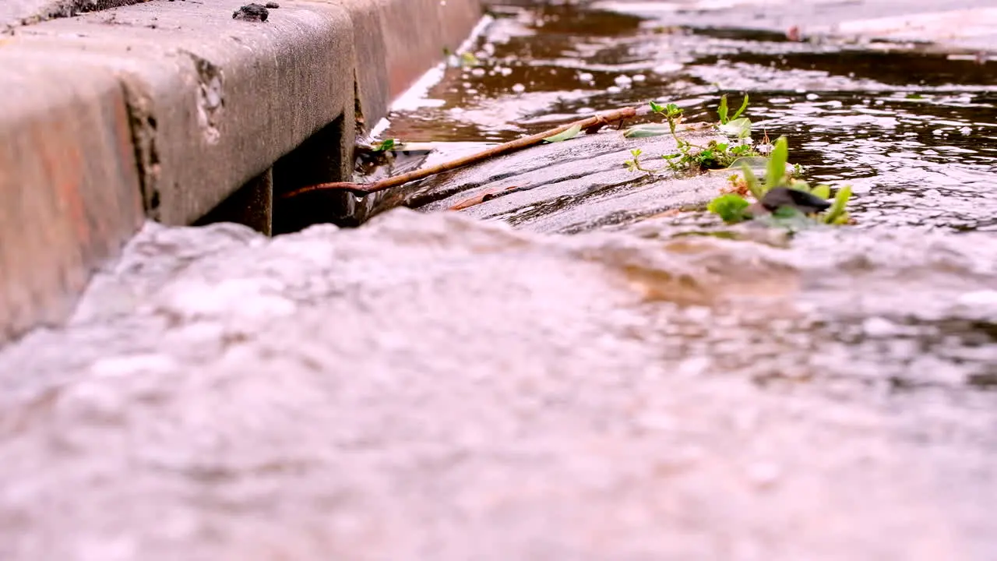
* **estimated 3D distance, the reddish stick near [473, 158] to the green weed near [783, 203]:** 70 centimeters
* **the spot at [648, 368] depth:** 144 centimeters
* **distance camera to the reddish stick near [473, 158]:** 233 centimeters
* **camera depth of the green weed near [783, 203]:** 174 centimeters
